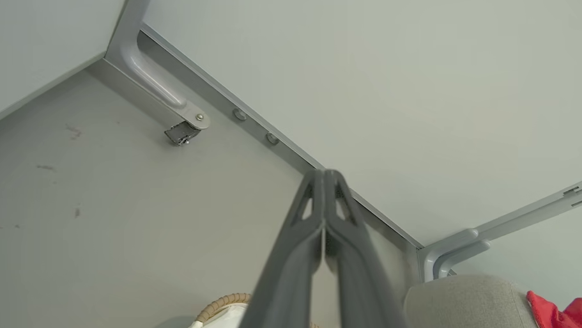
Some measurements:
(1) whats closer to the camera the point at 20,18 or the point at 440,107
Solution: The point at 20,18 is in front.
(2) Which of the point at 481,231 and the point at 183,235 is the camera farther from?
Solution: My answer is the point at 481,231.
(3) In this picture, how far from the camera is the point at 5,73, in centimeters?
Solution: Roughly 34.8 centimeters from the viewpoint.
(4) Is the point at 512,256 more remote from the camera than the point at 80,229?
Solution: yep
